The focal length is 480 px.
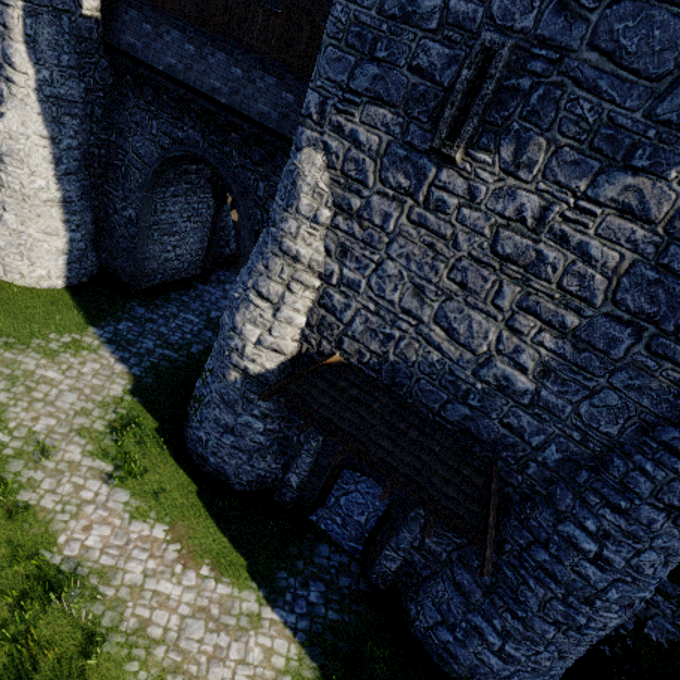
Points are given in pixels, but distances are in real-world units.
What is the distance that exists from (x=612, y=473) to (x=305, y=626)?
7510mm

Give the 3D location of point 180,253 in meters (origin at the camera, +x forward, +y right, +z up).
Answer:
(20.79, -7.05, 3.76)

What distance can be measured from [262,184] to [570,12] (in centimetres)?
951

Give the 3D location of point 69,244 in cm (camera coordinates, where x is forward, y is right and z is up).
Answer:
(1779, -1029, 360)

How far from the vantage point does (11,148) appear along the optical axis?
597 inches

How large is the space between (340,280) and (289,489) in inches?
250

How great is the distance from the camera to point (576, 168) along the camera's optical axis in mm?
7878

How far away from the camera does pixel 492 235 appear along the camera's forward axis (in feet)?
28.9

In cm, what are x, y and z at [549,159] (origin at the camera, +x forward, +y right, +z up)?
(802, 334, 288)

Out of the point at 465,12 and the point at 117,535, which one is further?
the point at 117,535

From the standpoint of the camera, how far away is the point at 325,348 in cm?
1147

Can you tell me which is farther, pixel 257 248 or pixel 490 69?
pixel 257 248

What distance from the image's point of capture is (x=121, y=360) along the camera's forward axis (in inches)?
633

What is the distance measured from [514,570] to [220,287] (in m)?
17.2

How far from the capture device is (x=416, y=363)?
1035 centimetres

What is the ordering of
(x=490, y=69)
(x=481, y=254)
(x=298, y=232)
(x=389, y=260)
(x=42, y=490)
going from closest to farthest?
(x=490, y=69)
(x=481, y=254)
(x=389, y=260)
(x=298, y=232)
(x=42, y=490)

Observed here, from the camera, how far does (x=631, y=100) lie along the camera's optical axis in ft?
24.0

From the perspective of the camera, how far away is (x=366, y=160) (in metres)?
9.55

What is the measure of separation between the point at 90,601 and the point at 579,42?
13548 mm

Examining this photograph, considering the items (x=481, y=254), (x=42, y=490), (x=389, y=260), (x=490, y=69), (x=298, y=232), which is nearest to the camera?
(x=490, y=69)

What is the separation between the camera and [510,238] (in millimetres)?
8664

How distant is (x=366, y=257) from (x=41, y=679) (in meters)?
10.4

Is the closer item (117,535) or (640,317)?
(640,317)
